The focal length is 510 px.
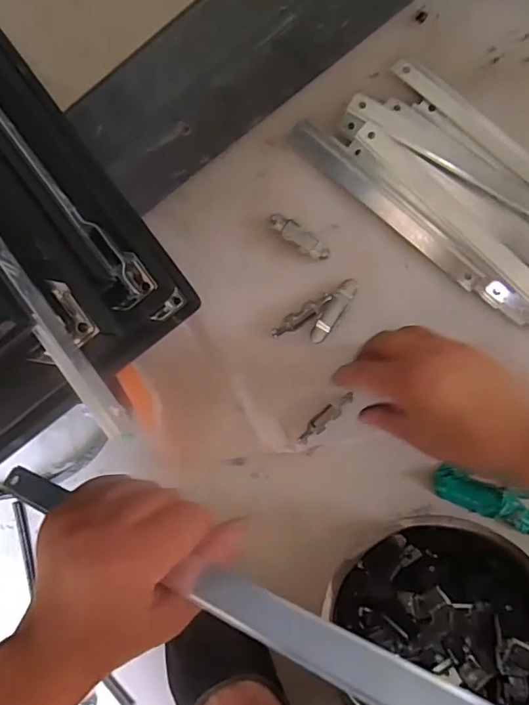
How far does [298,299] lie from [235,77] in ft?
0.575

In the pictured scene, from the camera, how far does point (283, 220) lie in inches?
17.20

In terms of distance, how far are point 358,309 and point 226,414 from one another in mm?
148

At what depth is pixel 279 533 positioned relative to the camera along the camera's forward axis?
45.2 centimetres

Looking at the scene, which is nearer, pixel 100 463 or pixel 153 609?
pixel 153 609

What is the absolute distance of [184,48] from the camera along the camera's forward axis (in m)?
0.352

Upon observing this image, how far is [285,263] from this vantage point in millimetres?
439

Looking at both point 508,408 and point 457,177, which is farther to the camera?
point 457,177

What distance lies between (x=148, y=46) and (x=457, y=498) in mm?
432

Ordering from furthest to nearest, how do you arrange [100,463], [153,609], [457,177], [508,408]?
[100,463]
[457,177]
[508,408]
[153,609]

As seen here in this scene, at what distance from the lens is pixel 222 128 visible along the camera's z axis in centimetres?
40.5

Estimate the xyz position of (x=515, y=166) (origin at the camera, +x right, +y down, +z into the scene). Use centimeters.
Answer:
(20.6, -15.3, 41.8)

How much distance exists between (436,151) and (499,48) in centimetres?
9.6

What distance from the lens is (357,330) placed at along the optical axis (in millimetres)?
433

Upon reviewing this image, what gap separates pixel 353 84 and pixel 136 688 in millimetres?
581

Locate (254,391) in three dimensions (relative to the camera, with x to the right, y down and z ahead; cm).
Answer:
(-0.9, 3.4, 44.3)

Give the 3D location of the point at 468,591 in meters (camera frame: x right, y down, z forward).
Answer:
(0.166, 0.195, 0.415)

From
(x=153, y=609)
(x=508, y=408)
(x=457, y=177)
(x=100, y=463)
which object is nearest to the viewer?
(x=153, y=609)

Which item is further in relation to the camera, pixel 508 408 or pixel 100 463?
pixel 100 463

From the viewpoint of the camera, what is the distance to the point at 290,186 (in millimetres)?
439

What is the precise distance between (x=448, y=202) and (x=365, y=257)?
7.9 cm

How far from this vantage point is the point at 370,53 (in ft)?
1.409

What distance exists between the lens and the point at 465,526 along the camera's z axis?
387 millimetres
